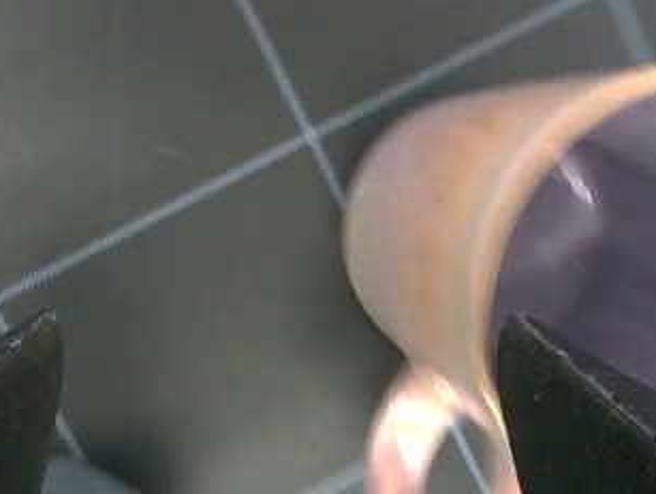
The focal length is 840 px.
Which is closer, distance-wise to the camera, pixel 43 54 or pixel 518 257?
pixel 43 54

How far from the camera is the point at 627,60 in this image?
0.277m

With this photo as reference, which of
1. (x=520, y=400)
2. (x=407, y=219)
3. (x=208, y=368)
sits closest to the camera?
(x=520, y=400)

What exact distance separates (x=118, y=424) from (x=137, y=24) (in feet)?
0.400

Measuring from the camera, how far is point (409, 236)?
0.609 ft

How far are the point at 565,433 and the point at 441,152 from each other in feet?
0.263

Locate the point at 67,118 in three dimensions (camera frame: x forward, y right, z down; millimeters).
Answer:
(245, -77, -38)

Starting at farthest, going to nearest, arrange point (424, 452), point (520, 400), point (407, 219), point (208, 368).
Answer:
point (208, 368), point (424, 452), point (407, 219), point (520, 400)

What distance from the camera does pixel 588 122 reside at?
0.152m

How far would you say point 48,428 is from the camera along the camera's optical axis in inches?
5.61

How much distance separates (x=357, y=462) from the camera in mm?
275

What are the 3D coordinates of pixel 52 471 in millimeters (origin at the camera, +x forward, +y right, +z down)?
(238, -79, 65)

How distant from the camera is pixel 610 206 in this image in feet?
0.878

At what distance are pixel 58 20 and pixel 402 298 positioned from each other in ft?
0.437

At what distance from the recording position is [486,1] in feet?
0.872

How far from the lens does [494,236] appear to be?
0.150 meters

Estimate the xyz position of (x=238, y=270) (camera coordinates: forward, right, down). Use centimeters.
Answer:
(26.0, -2.8, 0.7)

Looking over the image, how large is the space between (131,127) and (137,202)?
0.074ft

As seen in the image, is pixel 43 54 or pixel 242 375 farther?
pixel 242 375

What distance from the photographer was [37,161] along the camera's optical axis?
24.5 cm

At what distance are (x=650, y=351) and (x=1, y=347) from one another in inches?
6.55

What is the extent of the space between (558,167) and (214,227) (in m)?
0.113

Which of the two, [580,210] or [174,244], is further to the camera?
[580,210]
